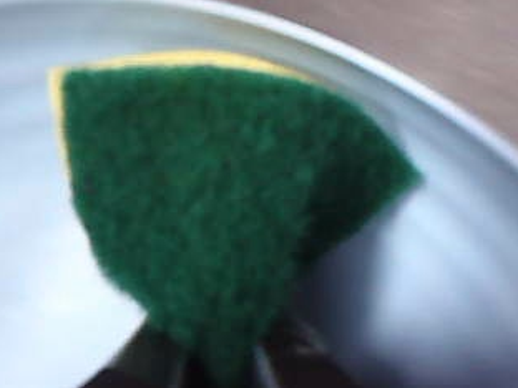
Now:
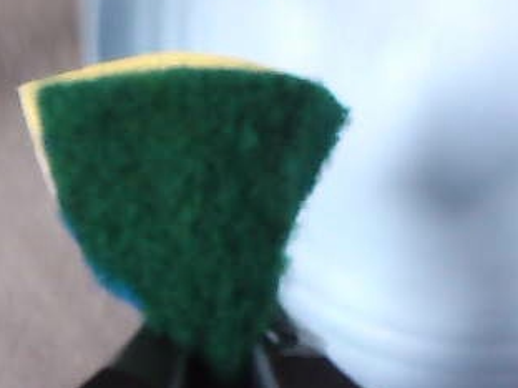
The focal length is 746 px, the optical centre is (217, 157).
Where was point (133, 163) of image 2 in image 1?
moved
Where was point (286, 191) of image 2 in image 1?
moved
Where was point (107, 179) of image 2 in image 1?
moved
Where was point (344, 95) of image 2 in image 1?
hidden
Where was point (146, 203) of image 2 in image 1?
moved
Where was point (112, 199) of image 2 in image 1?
moved
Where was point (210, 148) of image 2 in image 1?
moved
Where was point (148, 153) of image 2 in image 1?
moved
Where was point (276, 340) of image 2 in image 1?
on the gripper
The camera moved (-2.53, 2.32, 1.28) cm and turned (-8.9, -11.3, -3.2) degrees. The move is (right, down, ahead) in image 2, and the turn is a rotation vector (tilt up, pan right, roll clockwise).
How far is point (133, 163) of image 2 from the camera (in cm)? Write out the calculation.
Same point in image 1: it moved, so can't triangulate
Depth ~ 10.4 cm
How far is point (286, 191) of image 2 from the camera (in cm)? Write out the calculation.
Same point in image 1: it moved, so can't triangulate
Depth ~ 10.5 cm
